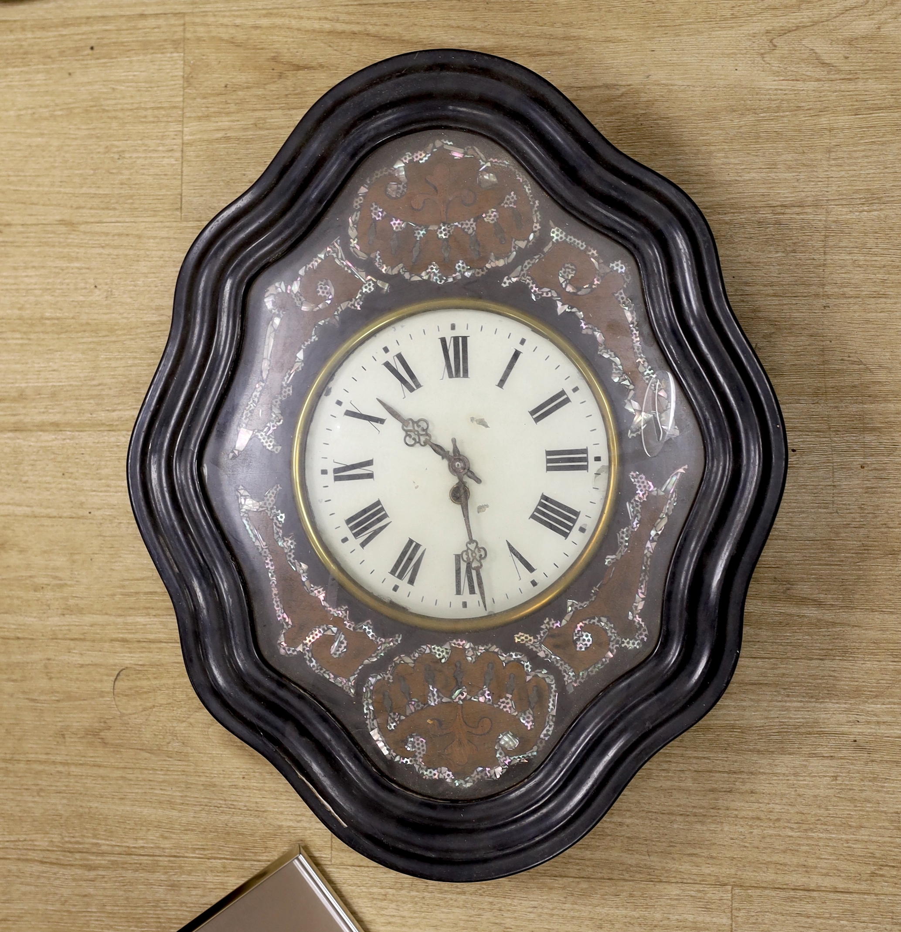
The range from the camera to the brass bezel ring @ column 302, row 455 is 31.9 inches.
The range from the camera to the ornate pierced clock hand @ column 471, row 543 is 31.4 inches.
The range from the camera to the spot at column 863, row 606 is 33.0 inches.
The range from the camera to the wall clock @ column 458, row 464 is 31.4 inches.
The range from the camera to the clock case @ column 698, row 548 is 30.6 inches.
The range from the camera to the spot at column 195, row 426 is 32.1 inches.
